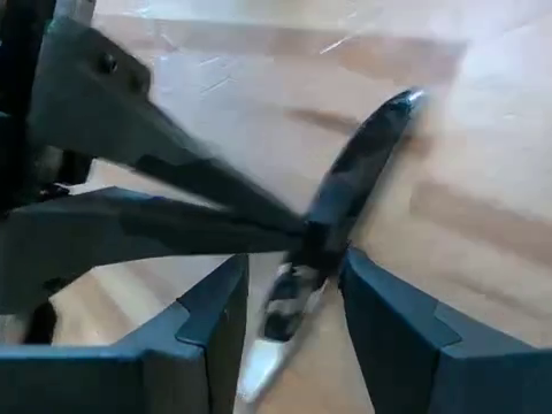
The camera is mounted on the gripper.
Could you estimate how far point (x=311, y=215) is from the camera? Roughly 3.7 in.
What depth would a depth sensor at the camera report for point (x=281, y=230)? About 3.7 in from the camera.
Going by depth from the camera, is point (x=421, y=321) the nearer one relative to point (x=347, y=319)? Yep.
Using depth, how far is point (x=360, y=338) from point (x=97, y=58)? I get 3.6 in.
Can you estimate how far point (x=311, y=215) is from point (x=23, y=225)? They're about 2.6 in apart.
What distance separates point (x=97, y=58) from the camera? Roughly 3.4 in from the viewpoint.
